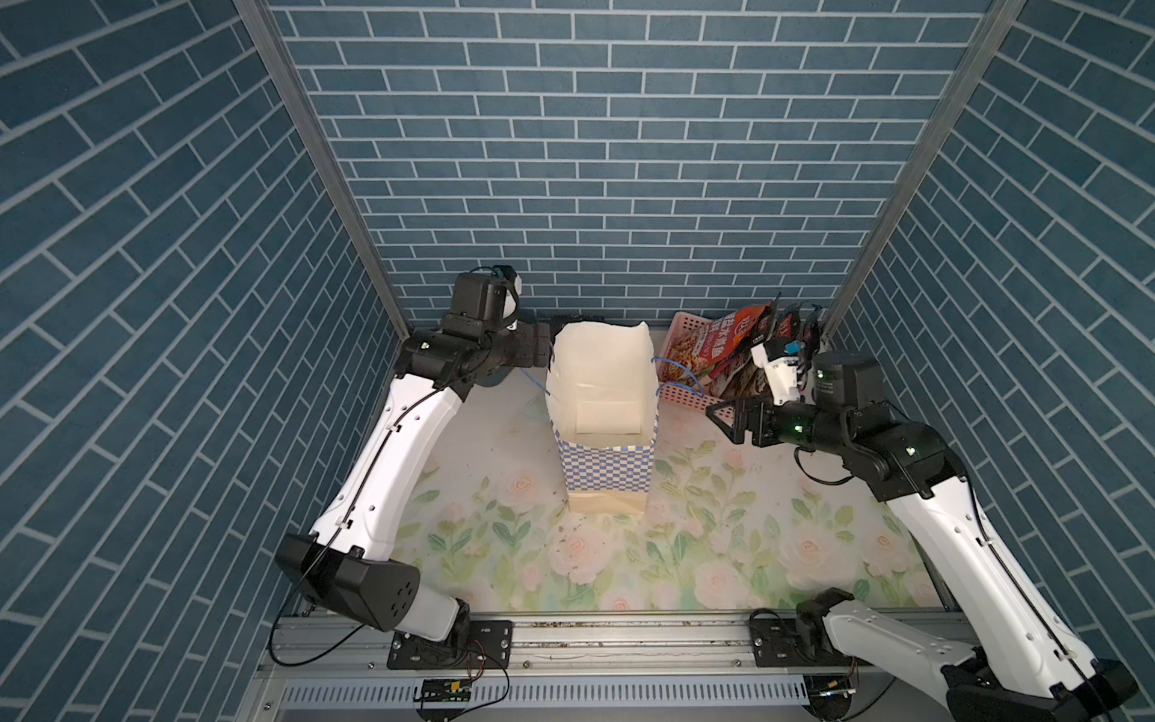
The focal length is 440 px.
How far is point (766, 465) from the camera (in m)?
0.977
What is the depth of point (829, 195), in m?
0.979
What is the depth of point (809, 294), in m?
1.194
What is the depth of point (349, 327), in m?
1.007
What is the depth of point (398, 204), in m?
0.987
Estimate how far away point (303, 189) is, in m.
0.849
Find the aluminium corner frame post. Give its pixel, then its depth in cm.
(333, 176), 90.7 cm
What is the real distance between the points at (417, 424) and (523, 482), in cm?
52.6
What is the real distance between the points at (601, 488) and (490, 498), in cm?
26.1
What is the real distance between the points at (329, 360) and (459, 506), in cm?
41.3
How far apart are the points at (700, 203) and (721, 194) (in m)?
0.049
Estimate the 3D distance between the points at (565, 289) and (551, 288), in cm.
3.8
